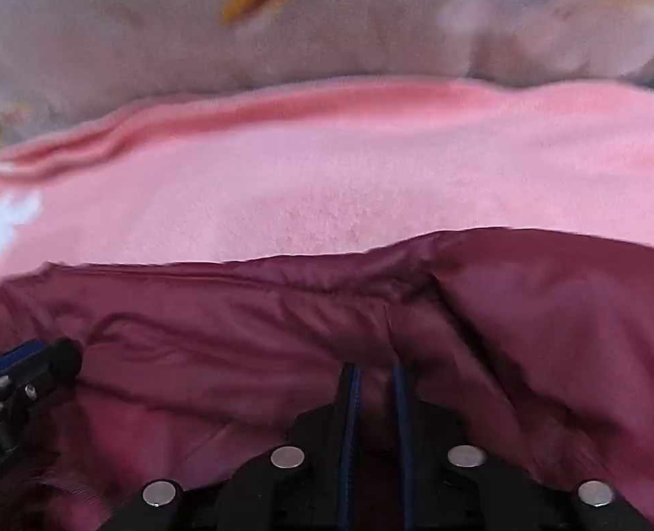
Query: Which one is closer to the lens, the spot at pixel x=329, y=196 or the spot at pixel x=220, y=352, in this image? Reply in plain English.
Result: Closer: the spot at pixel x=220, y=352
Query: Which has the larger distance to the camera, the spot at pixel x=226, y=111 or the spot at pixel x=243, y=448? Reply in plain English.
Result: Farther: the spot at pixel x=226, y=111
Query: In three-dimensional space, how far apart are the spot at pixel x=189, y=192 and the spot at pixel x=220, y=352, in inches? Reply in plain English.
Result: Around 4 in, point to point.
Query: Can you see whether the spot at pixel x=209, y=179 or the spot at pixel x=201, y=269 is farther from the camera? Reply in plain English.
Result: The farther one is the spot at pixel x=209, y=179.
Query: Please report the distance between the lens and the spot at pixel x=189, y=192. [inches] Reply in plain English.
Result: 9 in from the camera.
